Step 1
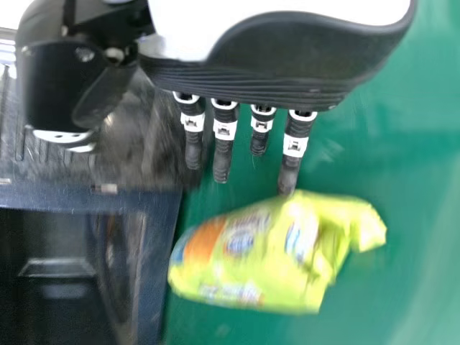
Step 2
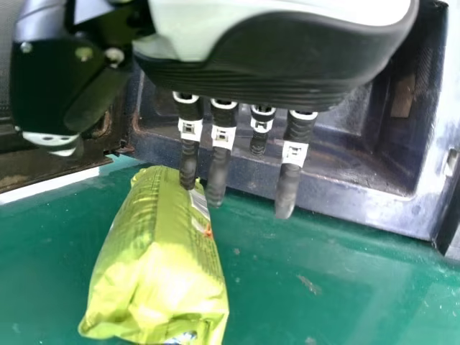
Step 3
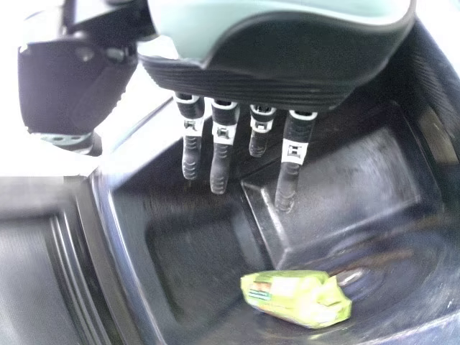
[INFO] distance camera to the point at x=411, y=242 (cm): 26.4
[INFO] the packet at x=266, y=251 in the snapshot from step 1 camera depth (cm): 10.4
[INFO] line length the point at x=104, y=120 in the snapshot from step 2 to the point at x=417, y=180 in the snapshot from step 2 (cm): 31.2
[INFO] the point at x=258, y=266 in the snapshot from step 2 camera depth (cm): 16.6
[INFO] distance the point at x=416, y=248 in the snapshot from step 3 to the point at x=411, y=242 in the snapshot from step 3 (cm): 2.8
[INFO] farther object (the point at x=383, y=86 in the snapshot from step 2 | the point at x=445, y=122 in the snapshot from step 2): point at x=383, y=86 in the snapshot from step 2
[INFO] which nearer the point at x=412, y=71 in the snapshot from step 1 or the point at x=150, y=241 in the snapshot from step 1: point at x=412, y=71 in the snapshot from step 1
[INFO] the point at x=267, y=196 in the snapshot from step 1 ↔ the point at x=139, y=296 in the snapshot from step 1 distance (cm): 19.2
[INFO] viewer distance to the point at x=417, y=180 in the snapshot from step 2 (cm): 20.1
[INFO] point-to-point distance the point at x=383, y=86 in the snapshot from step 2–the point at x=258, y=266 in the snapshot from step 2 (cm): 41.2
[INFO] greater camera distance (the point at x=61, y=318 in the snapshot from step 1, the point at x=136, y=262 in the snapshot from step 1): point at x=61, y=318 in the snapshot from step 1
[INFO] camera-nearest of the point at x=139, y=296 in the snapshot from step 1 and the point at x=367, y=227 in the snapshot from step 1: point at x=367, y=227 in the snapshot from step 1
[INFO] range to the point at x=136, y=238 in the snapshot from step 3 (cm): 25.1
